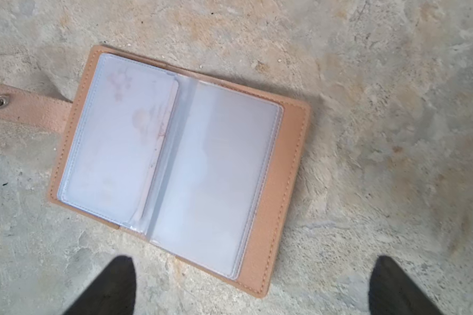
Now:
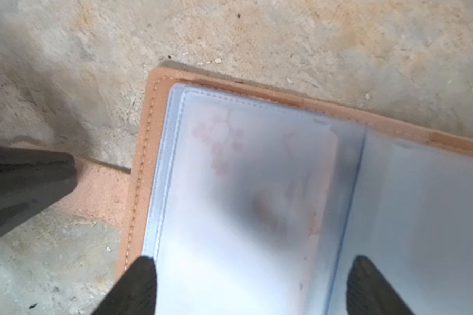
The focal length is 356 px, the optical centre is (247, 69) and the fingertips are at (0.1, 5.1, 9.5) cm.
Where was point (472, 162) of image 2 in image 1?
[236, 95]
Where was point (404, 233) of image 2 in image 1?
[202, 133]
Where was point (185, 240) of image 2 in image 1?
[94, 139]
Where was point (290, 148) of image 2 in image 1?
[154, 88]
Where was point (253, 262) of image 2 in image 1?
[128, 152]
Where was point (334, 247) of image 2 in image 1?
[171, 145]
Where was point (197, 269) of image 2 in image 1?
[98, 155]
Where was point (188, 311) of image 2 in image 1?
[89, 179]
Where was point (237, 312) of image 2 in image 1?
[116, 181]
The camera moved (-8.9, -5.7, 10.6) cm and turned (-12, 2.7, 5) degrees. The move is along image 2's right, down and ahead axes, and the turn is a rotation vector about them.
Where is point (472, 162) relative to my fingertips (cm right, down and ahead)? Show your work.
In image 1: (236, 95)
Lens distortion: small
Corrected for the turn = (236, 95) rotated by (12, -2.7, -5) degrees = (218, 22)
Parallax in x = 218 - 472 = -254 px
Pixels from centre = 218 - 247 = -29 px
Depth = (focal length · move right - pixels from centre · move ahead) / parallax = (356 · (-8.9) - (-29) · 10.6) / (-254) = (-3168.4 - (-307.4)) / (-254) = -2861 / (-254) = 11.3 cm
Right of the camera ≈ 7.2 cm
Down from the camera ≈ 2.8 cm
Offset = (right, down, depth) - fingertips = (7.2, 2.8, 11.3) - (0.1, 5.1, 9.5) = (7.1, -2.3, 1.8) cm
Between the fingers? no
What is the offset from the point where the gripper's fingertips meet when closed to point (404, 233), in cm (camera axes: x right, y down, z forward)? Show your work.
In image 1: (202, 133)
Lens distortion: small
Corrected for the turn = (202, 133) rotated by (12, -2.7, -5) degrees = (188, 62)
Parallax in x = 188 - 404 = -216 px
Pixels from centre = 188 - 247 = -59 px
Depth = (focal length · move right - pixels from centre · move ahead) / parallax = (356 · (-8.9) - (-59) · 10.6) / (-216) = (-3168.4 - (-625.4)) / (-216) = -2543 / (-216) = 11.8 cm
Right of the camera ≈ 5.2 cm
Down from the camera ≈ 5.1 cm
Offset = (right, down, depth) - fingertips = (5.2, 5.1, 11.8) - (0.1, 5.1, 9.5) = (5.1, 0.0, 2.3) cm
Between the fingers? no
